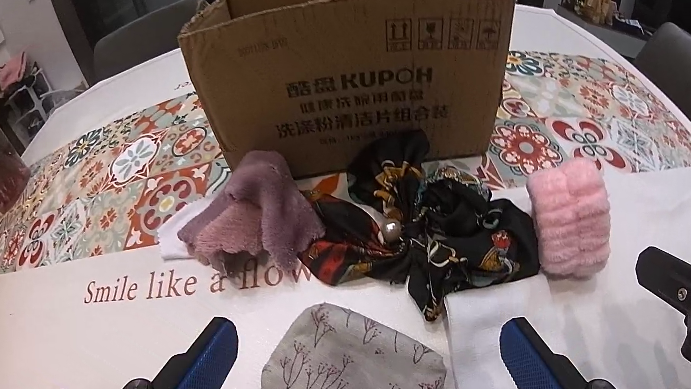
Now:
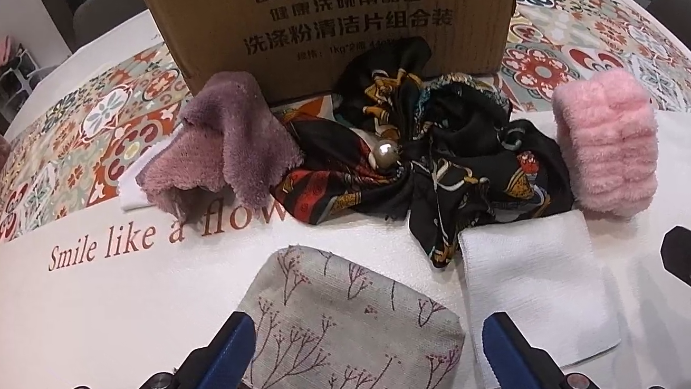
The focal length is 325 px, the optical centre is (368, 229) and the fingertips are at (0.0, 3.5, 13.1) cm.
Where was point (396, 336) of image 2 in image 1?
[397, 370]
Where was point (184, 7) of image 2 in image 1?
[227, 94]
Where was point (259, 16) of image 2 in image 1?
[290, 107]
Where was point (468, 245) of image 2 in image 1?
[451, 306]
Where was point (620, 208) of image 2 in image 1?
[578, 271]
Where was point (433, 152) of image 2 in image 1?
[428, 229]
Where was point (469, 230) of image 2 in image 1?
[452, 294]
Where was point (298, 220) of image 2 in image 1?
[321, 281]
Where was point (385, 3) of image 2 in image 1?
[394, 102]
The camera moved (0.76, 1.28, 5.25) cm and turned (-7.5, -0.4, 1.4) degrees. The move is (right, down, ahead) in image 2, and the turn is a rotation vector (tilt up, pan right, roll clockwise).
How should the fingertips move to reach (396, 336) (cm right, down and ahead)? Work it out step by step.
Same point in image 1: (397, 370)
Lens distortion: too large to triangulate
Depth by eye: about 12.2 cm
Right of the camera: about 1.1 cm
Down from the camera: about 4.2 cm
From the fingertips = (right, down, depth) - fingertips = (1.1, 4.2, 12.2) - (0.0, 3.5, 13.1) = (1.1, 0.7, -0.9) cm
Would closing now pinch that exact spot? yes
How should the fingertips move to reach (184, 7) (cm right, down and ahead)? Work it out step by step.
Same point in image 1: (227, 94)
Lens distortion: too large to triangulate
Depth by eye: about 13.7 cm
Right of the camera: about -11.0 cm
Down from the camera: about -13.3 cm
From the fingertips = (right, down, depth) - fingertips = (-11.0, -13.3, 13.7) - (0.0, 3.5, 13.1) = (-11.0, -16.8, 0.6) cm
Would closing now pinch that exact spot? no
